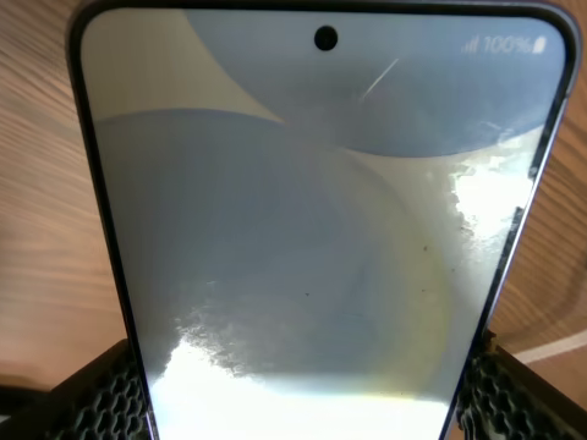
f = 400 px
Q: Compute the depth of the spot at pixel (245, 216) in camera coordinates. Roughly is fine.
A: The estimated depth of the spot at pixel (245, 216) from the camera is 0.07 m.
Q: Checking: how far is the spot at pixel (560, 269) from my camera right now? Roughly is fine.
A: From the look of it, the spot at pixel (560, 269) is 0.40 m from the camera.
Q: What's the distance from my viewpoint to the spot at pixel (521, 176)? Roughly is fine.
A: The spot at pixel (521, 176) has a depth from the camera of 0.07 m.
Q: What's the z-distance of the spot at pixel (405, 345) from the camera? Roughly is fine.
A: Seen from the camera, the spot at pixel (405, 345) lies at a depth of 0.08 m.
